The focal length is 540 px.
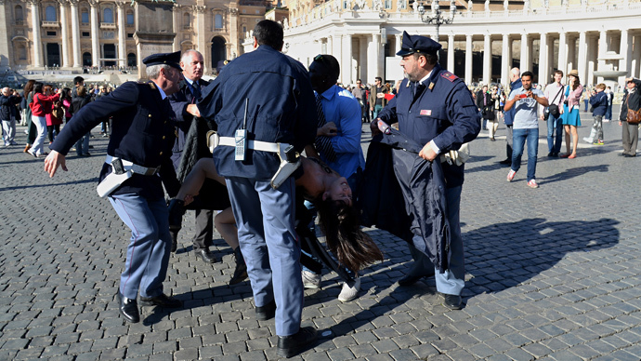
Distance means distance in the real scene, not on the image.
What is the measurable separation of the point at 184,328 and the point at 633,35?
56.7 metres

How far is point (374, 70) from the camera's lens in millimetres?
55875

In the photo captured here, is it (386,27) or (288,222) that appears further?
(386,27)

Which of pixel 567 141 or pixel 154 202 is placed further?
pixel 567 141

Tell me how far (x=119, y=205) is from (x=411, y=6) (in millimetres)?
65466

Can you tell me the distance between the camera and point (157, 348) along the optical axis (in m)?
3.29

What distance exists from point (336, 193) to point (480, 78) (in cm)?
6155

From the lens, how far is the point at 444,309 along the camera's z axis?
391 centimetres

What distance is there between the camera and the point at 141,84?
3689 millimetres

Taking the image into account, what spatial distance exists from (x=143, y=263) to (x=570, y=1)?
65.6 metres

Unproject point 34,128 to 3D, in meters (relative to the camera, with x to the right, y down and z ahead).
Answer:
(-7.18, -1.30, 13.69)

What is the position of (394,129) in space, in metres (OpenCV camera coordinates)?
(0.54, -0.37, 4.02)

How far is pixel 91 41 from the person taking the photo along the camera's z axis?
75.6 m

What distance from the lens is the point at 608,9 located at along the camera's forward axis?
47.7 meters

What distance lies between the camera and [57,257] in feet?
16.9

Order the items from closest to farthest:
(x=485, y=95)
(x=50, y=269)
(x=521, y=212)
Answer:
1. (x=50, y=269)
2. (x=521, y=212)
3. (x=485, y=95)

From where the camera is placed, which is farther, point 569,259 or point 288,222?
point 569,259

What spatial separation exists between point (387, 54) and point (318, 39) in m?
7.89

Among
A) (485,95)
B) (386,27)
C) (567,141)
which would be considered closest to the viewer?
(567,141)

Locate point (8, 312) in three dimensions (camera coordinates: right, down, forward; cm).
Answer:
(-220, 93, 385)

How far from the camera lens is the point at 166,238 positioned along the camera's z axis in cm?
384

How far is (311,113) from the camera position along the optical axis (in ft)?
10.7

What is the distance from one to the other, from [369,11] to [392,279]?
173 feet
